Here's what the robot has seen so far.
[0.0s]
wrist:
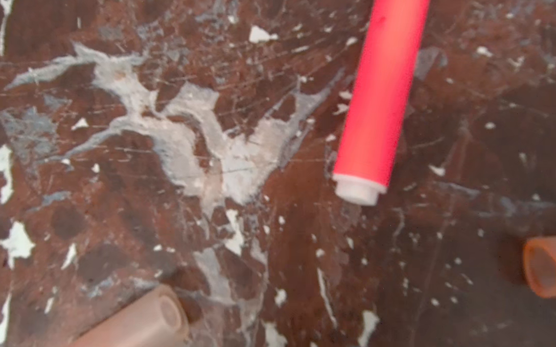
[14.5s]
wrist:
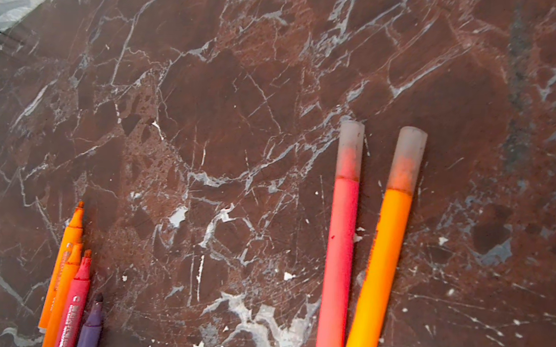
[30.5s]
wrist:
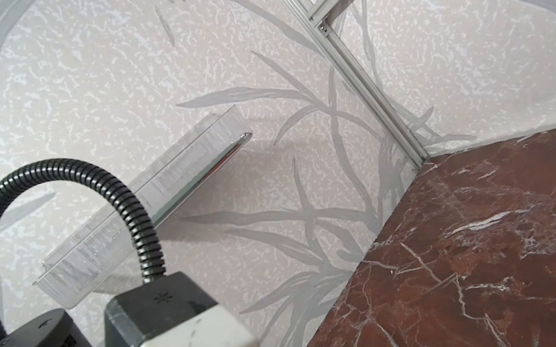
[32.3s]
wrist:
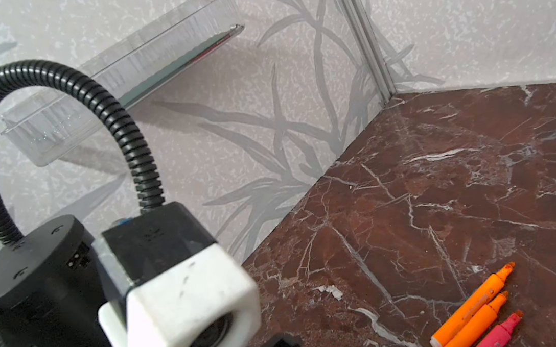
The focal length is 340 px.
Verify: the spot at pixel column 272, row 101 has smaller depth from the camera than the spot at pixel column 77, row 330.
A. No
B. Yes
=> A. No
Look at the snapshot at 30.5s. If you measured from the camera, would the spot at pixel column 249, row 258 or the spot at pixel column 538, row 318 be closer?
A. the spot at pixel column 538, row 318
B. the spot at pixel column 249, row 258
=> A. the spot at pixel column 538, row 318
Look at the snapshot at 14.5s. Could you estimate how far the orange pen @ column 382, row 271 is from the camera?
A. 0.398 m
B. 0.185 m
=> B. 0.185 m
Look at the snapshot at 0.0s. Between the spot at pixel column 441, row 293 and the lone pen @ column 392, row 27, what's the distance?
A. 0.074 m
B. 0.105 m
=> A. 0.074 m
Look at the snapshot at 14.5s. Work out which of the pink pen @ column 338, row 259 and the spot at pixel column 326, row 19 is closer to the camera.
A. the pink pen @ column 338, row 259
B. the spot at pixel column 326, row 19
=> A. the pink pen @ column 338, row 259
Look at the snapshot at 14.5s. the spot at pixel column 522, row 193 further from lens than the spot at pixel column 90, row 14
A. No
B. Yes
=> A. No
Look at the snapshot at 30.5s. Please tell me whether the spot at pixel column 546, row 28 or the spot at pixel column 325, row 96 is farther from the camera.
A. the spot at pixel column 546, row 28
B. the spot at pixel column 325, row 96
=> B. the spot at pixel column 325, row 96
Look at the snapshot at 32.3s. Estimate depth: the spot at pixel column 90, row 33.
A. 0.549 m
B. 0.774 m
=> A. 0.549 m
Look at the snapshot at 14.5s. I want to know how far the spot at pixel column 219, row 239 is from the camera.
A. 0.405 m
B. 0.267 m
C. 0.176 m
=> B. 0.267 m
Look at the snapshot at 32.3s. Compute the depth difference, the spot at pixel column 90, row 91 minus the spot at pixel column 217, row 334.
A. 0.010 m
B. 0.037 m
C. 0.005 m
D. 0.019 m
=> B. 0.037 m
